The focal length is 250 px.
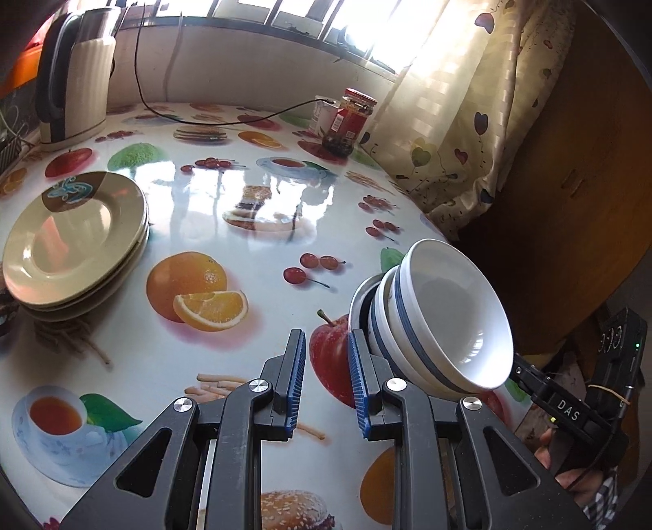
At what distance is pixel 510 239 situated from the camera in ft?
2.645

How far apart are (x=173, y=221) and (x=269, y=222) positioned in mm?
98

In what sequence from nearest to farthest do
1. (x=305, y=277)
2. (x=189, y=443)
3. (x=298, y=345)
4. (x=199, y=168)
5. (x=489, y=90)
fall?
1. (x=189, y=443)
2. (x=298, y=345)
3. (x=305, y=277)
4. (x=199, y=168)
5. (x=489, y=90)

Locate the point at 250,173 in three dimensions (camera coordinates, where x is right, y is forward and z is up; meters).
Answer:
(-0.096, 0.298, 0.130)

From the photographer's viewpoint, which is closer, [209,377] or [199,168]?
[209,377]

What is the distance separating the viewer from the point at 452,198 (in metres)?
0.609

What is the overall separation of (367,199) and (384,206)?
30mm

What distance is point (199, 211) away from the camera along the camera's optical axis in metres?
0.221

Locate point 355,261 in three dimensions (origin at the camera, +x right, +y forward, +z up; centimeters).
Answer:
(3.3, 26.3, 1.3)

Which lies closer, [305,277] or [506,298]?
[305,277]

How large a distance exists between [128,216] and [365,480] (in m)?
0.260

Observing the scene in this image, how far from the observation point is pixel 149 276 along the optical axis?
6.24 inches

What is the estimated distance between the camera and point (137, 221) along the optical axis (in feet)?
0.486

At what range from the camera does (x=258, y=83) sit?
462mm

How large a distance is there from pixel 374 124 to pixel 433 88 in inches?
7.57

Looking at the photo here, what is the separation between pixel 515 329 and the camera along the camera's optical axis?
799mm

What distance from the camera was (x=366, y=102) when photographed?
379 millimetres
